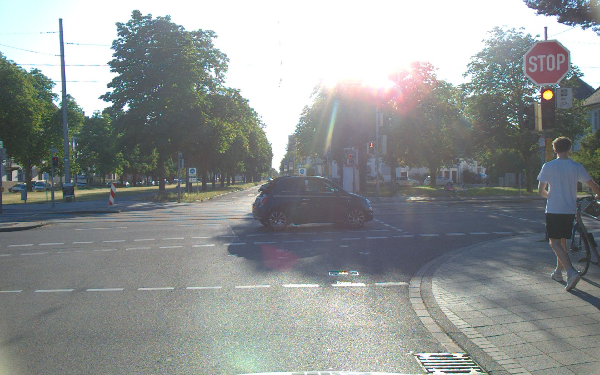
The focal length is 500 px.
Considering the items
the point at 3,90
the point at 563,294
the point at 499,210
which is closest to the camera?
the point at 563,294

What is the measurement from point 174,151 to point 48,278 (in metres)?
33.7

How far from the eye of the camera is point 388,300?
653cm

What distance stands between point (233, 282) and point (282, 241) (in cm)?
464

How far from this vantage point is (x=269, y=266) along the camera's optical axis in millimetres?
8910

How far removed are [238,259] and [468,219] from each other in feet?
30.7

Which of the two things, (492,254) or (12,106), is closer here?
(492,254)

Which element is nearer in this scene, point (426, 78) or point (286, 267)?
point (286, 267)

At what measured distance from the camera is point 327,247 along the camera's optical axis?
11.2m

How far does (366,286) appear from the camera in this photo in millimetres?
7357

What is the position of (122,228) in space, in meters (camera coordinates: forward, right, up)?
(15.18, -5.47, -1.27)

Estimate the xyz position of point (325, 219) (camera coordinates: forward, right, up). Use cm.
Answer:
(1434, 58, -96)

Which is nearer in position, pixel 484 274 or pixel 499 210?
pixel 484 274

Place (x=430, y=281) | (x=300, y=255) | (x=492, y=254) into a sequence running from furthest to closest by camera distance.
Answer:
(x=300, y=255), (x=492, y=254), (x=430, y=281)

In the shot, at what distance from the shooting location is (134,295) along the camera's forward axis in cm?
670

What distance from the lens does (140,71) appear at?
117ft

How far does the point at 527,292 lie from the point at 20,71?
63.2 m

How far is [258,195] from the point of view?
45.5ft

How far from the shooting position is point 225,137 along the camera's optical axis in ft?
198

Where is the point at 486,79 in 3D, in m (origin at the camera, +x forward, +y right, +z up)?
(36.93, 13.32, 7.35)

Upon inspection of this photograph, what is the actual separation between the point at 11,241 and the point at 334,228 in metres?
8.53

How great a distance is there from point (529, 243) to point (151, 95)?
109 feet

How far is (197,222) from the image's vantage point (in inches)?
645
